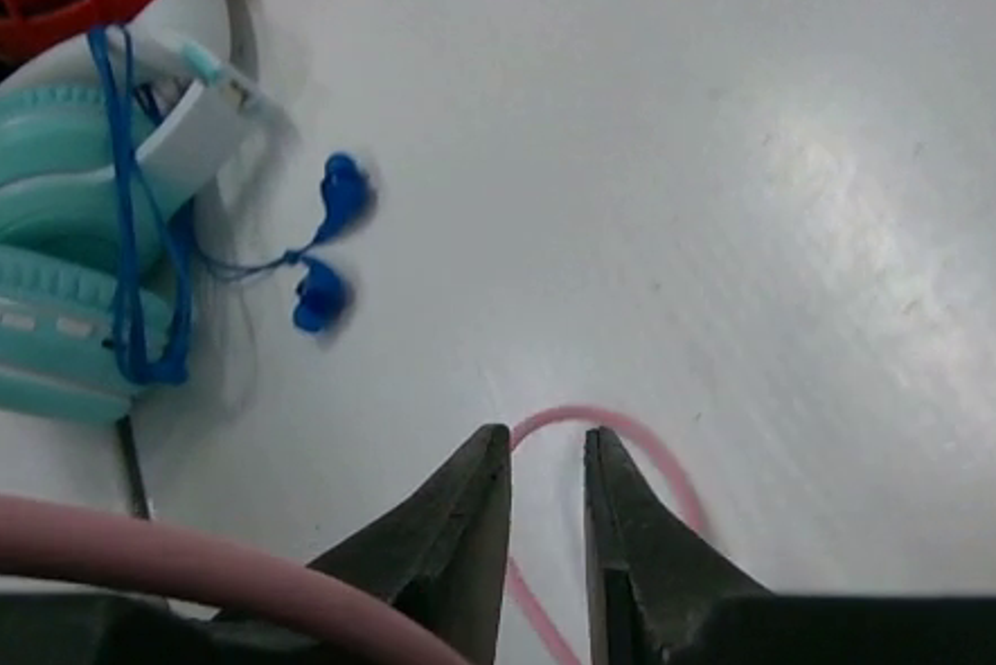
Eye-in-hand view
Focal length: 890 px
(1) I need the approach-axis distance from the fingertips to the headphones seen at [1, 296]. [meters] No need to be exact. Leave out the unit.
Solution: 0.11
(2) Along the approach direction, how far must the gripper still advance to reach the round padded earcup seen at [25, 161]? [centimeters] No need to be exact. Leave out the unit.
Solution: 16
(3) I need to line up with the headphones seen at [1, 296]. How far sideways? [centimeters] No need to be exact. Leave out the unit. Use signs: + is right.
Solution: -18
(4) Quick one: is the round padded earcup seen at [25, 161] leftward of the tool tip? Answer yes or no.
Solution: Yes.
